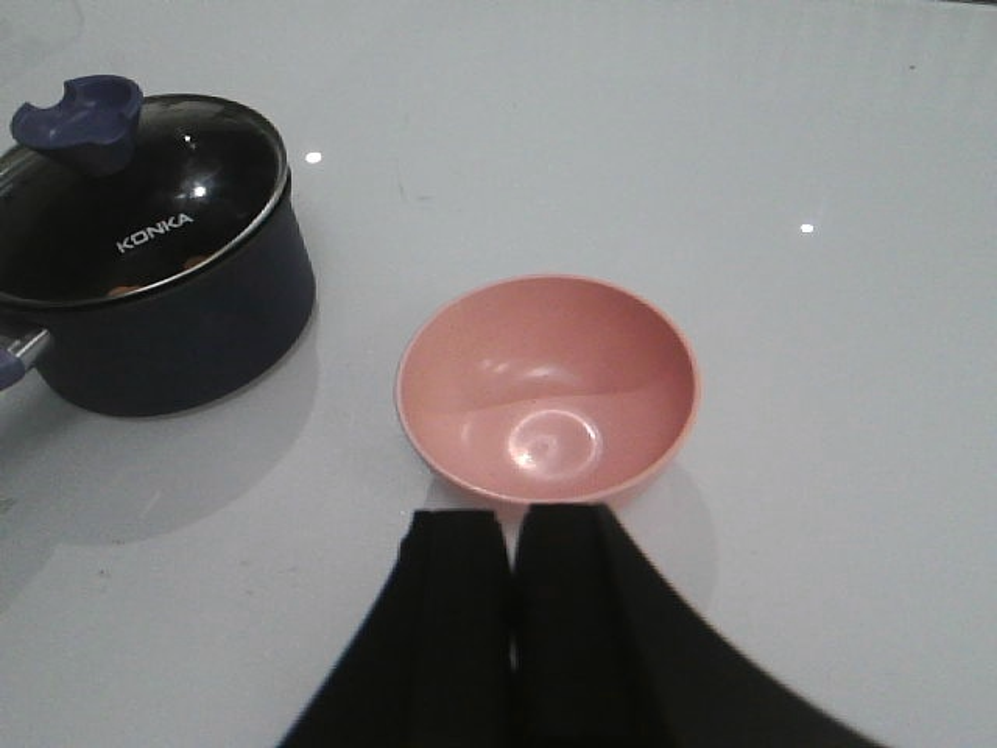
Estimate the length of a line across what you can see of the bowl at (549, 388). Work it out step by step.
Physical size ≈ 13.8 cm
Edge pixels: (396, 388), (698, 388)
Apparent size = 698 − 396 = 302 px
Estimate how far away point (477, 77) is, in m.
0.668
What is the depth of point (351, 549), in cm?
36.4
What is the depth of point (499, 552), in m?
0.102
